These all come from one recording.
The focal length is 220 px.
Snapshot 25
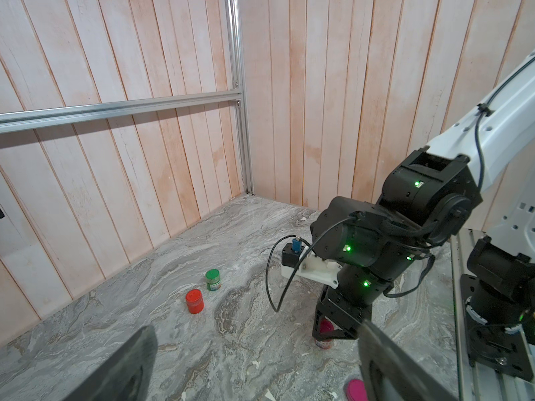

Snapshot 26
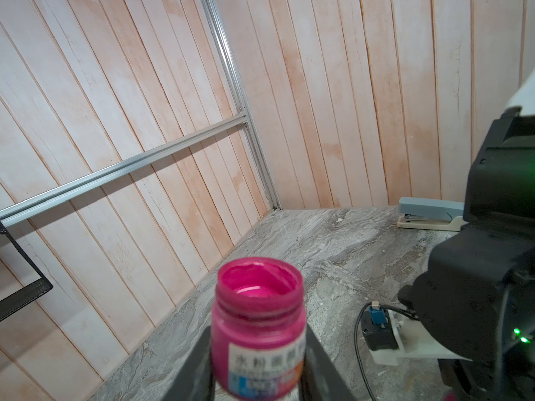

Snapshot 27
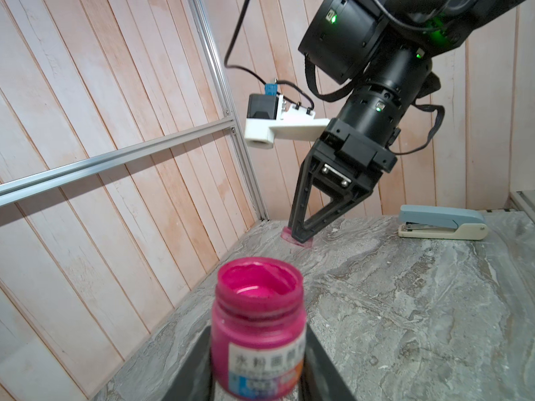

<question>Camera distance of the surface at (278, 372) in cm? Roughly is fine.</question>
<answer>Approximately 7 cm</answer>
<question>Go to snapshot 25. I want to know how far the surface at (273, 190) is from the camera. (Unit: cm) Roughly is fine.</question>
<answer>Approximately 94 cm</answer>
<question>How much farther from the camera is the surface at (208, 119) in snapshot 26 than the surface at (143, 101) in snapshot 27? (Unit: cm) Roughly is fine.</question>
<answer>18 cm</answer>
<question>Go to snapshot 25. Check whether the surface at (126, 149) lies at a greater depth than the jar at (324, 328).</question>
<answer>Yes</answer>
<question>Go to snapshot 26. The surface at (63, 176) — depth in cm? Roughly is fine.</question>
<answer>Approximately 46 cm</answer>
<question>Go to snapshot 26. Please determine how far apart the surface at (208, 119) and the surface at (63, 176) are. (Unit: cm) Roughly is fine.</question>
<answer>Approximately 42 cm</answer>
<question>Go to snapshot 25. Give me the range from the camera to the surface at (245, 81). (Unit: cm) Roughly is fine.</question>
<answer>Approximately 82 cm</answer>
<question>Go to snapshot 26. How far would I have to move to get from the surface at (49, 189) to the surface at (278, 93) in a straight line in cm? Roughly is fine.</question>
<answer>Approximately 66 cm</answer>
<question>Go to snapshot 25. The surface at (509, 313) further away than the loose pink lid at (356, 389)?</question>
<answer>Yes</answer>
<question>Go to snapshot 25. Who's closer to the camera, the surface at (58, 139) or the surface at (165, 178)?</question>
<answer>The surface at (58, 139)</answer>
